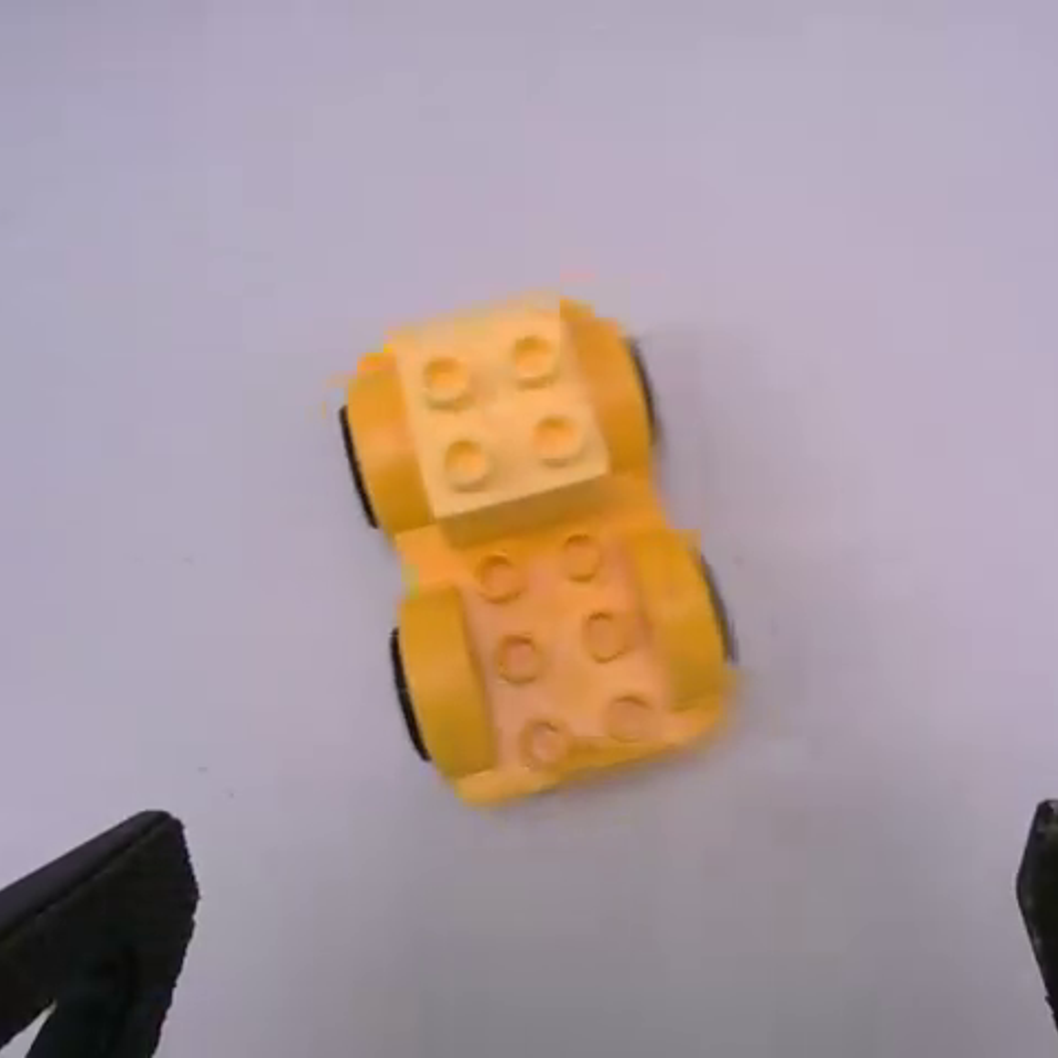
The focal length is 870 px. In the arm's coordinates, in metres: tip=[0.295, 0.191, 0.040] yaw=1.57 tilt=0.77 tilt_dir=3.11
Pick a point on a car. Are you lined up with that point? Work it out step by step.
Car: at (552, 638)
Where the gripper would land, going straight down: (594, 841)
Error right in the picture: about -0.008 m
Error up in the picture: about 0.036 m
Picture right, in the arm's axes = (cos(yaw), sin(yaw)) = (cos(1.57), sin(1.57)) = (0.001, 1.000)
Picture up, in the arm's axes = (-sin(yaw), cos(yaw)) = (-1.000, 0.001)
Move = error right * picture right + error up * picture up = -0.008 * (0.001, 1.000) + 0.036 * (-1.000, 0.001) = (-0.036, -0.008) m
Target = tip + move = (0.295, 0.191) + (-0.036, -0.008) = (0.259, 0.183) m
Length of the move = sqrt((-0.036)^2 + (-0.008)^2) = 0.037 m
Lined up (within 0.02 m)? 0.037 >= 0.02, so no
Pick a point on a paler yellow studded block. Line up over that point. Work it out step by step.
Paler yellow studded block: at (501, 408)
Where the gripper would land, going straight down: (594, 841)
Error right in the picture: about -0.017 m
Error up in the picture: about 0.073 m
Picture right, in the arm's axes = (cos(yaw), sin(yaw)) = (cos(1.57), sin(1.57)) = (0.001, 1.000)
Picture up, in the arm's axes = (-sin(yaw), cos(yaw)) = (-1.000, 0.001)
Move = error right * picture right + error up * picture up = -0.017 * (0.001, 1.000) + 0.073 * (-1.000, 0.001) = (-0.073, -0.017) m
Target = tip + move = (0.295, 0.191) + (-0.073, -0.017) = (0.222, 0.174) m
Length of the move = sqrt((-0.073)^2 + (-0.017)^2) = 0.075 m
Lined up already (within 0.02 m)? 0.075 >= 0.02, so no
